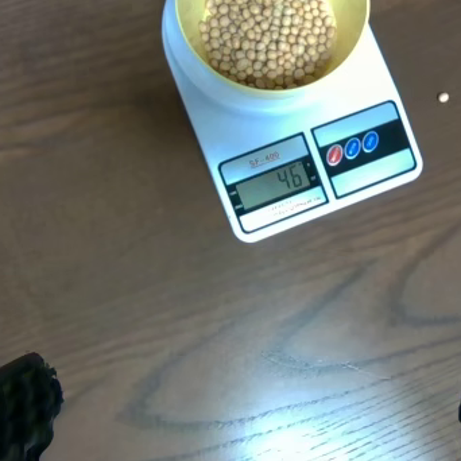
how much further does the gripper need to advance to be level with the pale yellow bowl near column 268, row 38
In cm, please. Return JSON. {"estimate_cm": 25.2}
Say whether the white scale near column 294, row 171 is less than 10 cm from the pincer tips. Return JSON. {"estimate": false}
